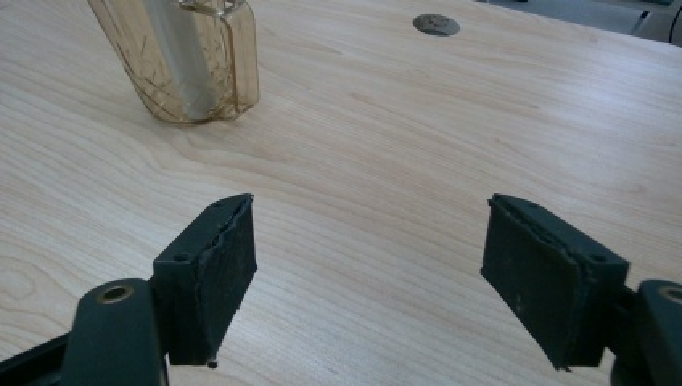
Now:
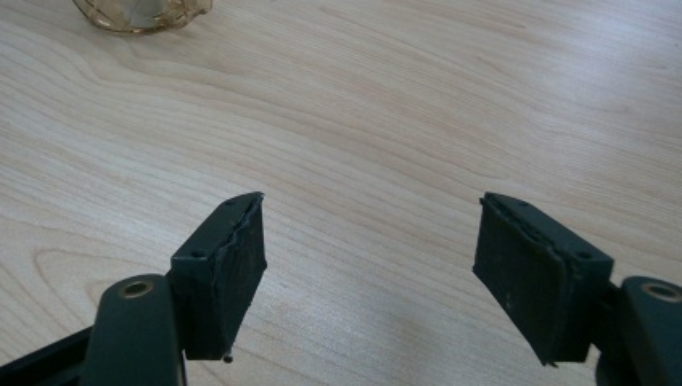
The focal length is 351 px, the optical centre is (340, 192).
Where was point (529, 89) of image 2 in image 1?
[547, 170]
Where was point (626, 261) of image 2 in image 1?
hidden
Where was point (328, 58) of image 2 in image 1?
[361, 144]
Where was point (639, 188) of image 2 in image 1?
[660, 271]
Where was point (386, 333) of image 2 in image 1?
out of view
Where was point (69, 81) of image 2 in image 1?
[137, 171]
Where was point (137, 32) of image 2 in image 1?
[192, 123]
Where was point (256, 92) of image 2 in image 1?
[298, 179]
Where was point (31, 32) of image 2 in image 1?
[104, 126]
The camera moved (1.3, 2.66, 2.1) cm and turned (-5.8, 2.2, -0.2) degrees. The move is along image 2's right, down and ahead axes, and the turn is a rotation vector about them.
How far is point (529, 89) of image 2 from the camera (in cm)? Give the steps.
Same point in image 1: (547, 170)
Lens distortion: small
Corrected for the turn = (547, 170) rotated by (5.8, -2.2, 0.2) degrees = (532, 136)
Parallax in y = 136 - 89 = 47 px
Pixels from centre = 136 - 192 = -56 px
Depth = (focal length * move down - pixels from centre * move ahead) / parallax = (351 * 2.66 - (-56) * 2.1) / 47 = (933.66 - (-117.6)) / 47 = 1051.26 / 47 = 22.4 cm
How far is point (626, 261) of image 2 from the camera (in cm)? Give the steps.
Same point in image 1: hidden, so can't triangulate
Estimated depth ≈ 15.8 cm
